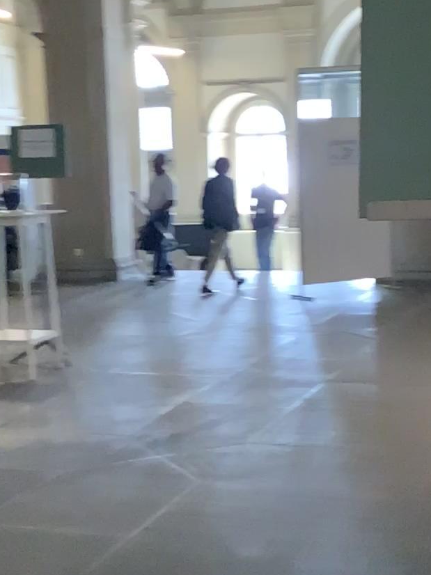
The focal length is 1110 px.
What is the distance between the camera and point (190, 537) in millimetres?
4415

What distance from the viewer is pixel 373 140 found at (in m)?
1.42

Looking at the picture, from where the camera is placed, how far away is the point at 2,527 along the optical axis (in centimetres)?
455

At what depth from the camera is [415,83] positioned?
142 centimetres

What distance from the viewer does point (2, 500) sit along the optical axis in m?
4.89

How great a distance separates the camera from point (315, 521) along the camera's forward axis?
14.9 ft
